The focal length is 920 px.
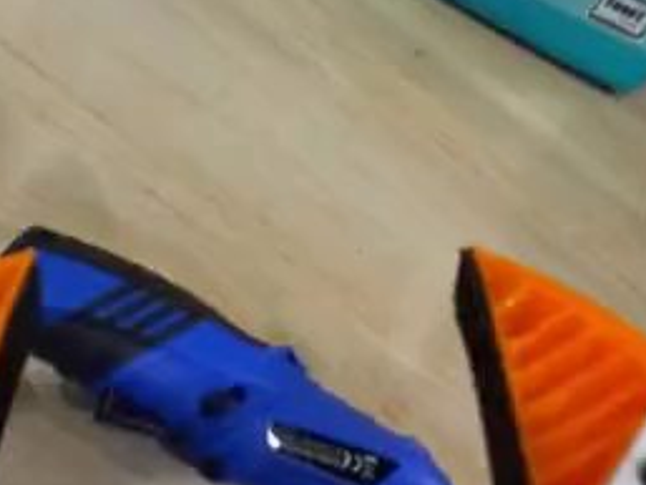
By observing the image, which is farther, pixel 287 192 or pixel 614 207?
pixel 614 207

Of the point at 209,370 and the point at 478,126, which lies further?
the point at 478,126

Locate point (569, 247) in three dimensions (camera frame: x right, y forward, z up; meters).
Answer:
(0.114, 0.446, -0.002)

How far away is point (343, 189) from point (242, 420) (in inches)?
4.80

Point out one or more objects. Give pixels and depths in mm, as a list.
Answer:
- screwdriver (252, 420): 313 mm

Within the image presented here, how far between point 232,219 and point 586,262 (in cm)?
18.1

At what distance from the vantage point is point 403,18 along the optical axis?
42.5 cm

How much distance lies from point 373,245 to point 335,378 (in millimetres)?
60

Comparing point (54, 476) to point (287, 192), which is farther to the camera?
point (287, 192)

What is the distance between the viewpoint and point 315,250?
382 mm

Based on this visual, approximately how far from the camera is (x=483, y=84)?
1.442 ft

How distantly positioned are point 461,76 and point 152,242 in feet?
0.57

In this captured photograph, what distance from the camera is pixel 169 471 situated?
1.105 feet

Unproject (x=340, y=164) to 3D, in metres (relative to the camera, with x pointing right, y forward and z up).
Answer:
(0.007, 0.395, 0.033)

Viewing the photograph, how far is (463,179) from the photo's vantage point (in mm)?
424

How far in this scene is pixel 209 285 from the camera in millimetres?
357

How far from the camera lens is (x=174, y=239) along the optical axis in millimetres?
353

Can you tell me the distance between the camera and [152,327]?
1.005 ft
